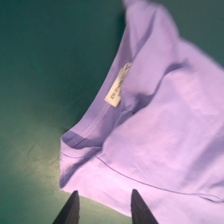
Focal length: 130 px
my fingertips and the lavender t-shirt near x=180, y=135, less than 8 centimeters apart? (Y/N) Answer: N.
